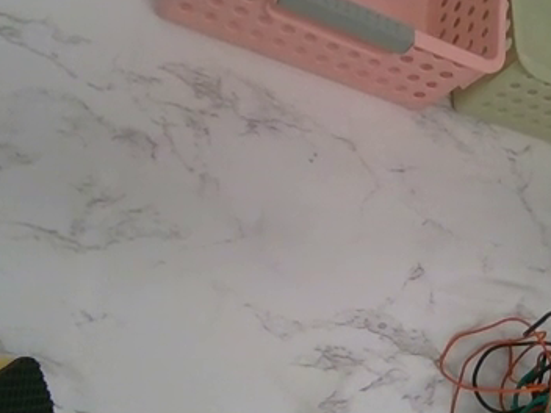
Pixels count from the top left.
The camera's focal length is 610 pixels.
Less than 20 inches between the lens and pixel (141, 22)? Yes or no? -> yes
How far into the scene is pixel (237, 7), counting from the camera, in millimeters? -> around 351 millimeters
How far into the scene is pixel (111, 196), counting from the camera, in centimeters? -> around 33.9 centimeters
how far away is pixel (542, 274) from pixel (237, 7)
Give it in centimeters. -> around 27.9 centimeters
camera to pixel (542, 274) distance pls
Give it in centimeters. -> around 42.4 centimeters
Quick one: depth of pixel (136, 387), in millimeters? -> around 312 millimeters
